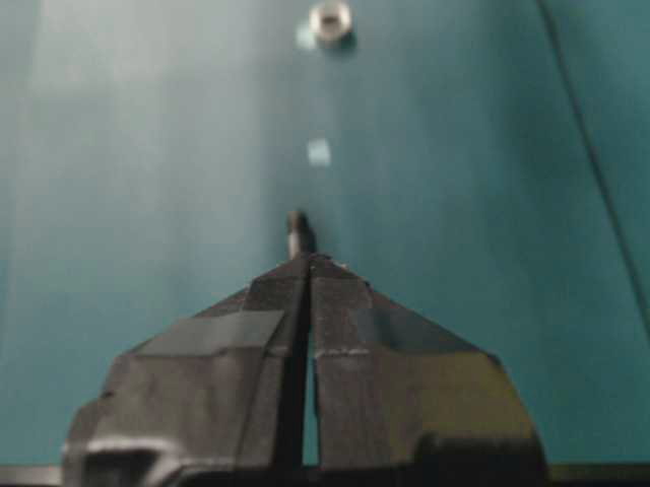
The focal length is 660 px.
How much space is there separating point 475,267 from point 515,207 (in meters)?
0.037

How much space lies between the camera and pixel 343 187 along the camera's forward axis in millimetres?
339

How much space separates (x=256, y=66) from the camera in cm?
37.2

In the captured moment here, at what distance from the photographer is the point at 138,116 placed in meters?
0.369

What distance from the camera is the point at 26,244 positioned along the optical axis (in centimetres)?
34.5

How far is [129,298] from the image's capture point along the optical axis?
327 mm

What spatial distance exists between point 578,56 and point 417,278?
15.3 cm

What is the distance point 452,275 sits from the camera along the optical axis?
314 mm

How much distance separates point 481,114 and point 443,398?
0.296 metres

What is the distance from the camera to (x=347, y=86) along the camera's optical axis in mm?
361

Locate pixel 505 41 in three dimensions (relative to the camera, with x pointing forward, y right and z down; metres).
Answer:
(0.361, 0.101, -0.116)

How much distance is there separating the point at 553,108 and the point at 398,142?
0.267ft

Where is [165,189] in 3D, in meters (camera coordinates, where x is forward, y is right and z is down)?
(0.349, -0.082, -0.034)

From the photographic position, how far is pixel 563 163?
1.079 ft

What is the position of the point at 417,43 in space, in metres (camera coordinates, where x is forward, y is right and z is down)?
(0.366, 0.054, -0.117)

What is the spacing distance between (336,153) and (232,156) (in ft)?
0.184

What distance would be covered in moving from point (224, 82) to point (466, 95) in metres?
0.133

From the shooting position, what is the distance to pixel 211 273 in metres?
0.327
